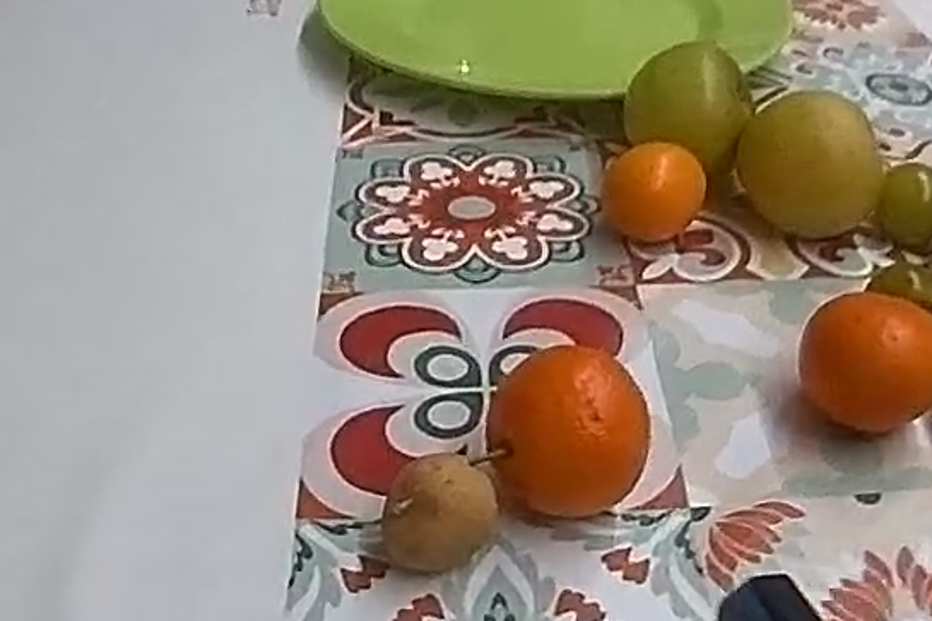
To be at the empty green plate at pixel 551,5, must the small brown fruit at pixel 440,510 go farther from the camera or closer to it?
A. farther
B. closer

A. farther

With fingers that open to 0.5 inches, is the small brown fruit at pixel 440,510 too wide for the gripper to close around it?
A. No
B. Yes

B. Yes

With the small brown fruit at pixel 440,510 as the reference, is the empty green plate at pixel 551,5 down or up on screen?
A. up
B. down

A. up

